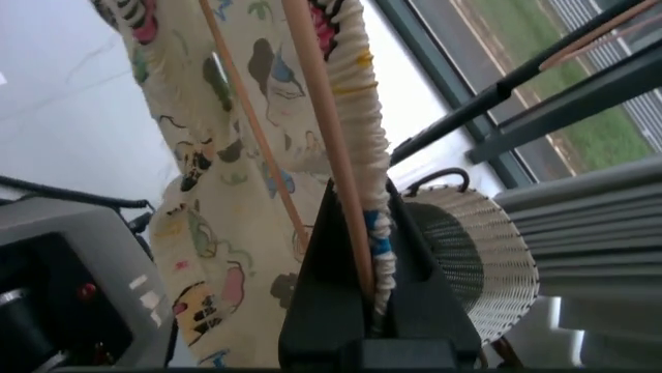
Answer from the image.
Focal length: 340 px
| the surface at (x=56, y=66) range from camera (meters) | 0.912 |
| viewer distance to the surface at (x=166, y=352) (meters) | 0.704 |
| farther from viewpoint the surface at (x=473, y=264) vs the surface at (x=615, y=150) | surface at (x=615, y=150) |
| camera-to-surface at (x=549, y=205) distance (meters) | 1.005 |
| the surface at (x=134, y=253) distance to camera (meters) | 0.691 |
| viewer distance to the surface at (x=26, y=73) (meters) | 0.886 |
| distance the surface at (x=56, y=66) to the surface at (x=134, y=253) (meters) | 0.621 |
